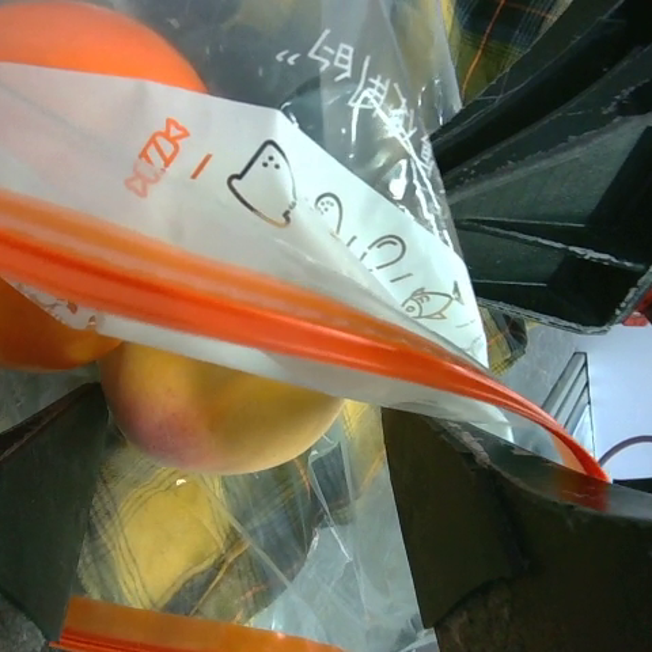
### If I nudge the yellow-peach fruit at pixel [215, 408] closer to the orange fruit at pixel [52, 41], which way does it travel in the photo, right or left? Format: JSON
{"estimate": "left"}

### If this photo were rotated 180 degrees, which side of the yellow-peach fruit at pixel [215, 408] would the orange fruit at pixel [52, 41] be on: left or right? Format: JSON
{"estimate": "right"}

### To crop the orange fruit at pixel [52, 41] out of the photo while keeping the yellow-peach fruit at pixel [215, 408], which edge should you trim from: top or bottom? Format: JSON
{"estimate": "top"}

